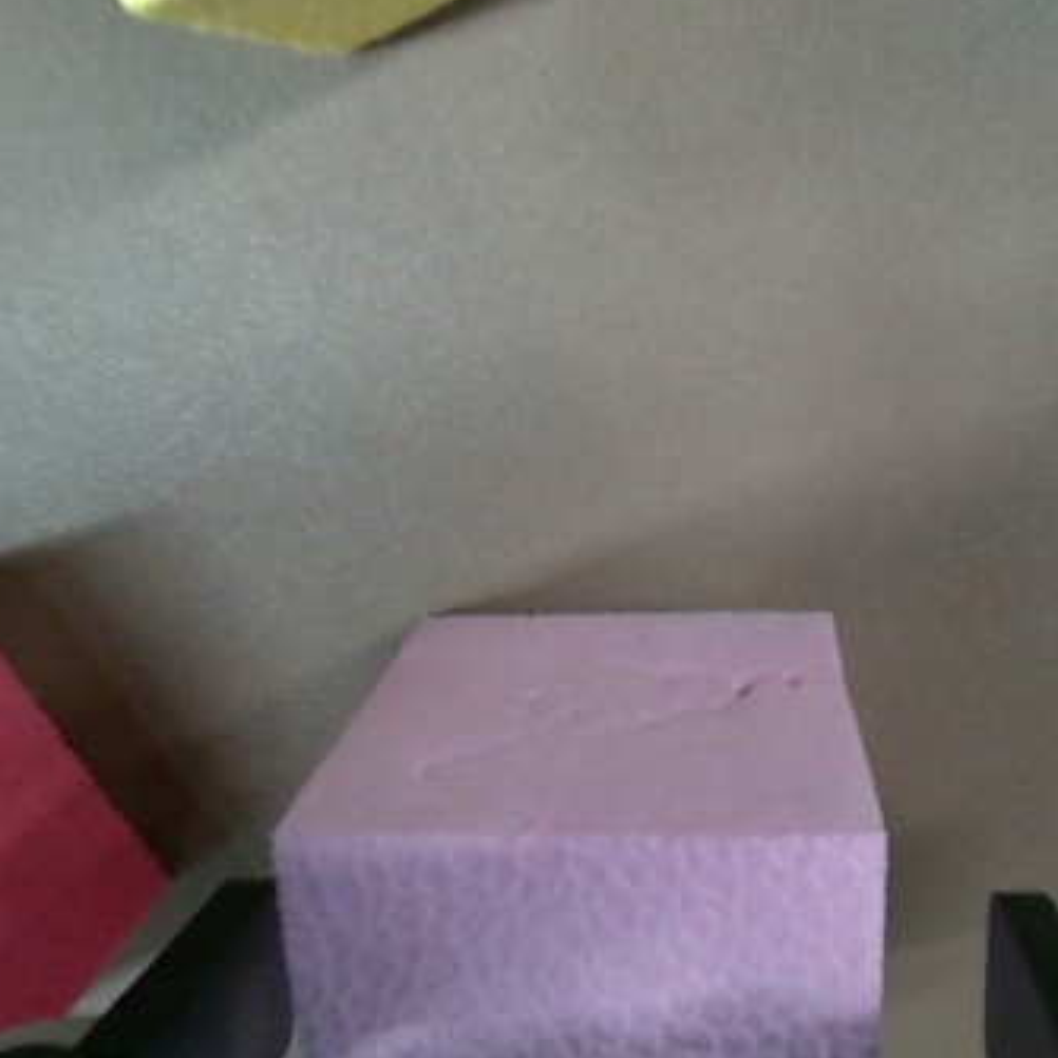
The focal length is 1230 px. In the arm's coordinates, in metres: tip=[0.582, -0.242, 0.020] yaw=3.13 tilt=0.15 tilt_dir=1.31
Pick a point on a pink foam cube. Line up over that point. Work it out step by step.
Pink foam cube: at (597, 945)
Going straight down, the gripper lands at: (639, 958)
Gap right in the picture ≈ 0.001 m
Gap up in the picture ≈ 0.027 m
Picture right, in the arm's axes = (cos(yaw), sin(yaw)) = (cos(3.13), sin(3.13)) = (-1.000, 0.012)
Picture up, in the arm's axes = (-sin(yaw), cos(yaw)) = (-0.012, -1.000)
Move = gap right × picture right + gap up × picture up = 0.001 × (-1.000, 0.012) + 0.027 × (-0.012, -1.000) = (-0.001, -0.027) m
Goal = tip + move = (0.582, -0.242) + (-0.001, -0.027) = (0.581, -0.269) m
Length of the move = √((-0.001)² + (-0.027)²) = 0.027 m
Already lined up (within 0.02 m)? 0.027 ≥ 0.02, so no
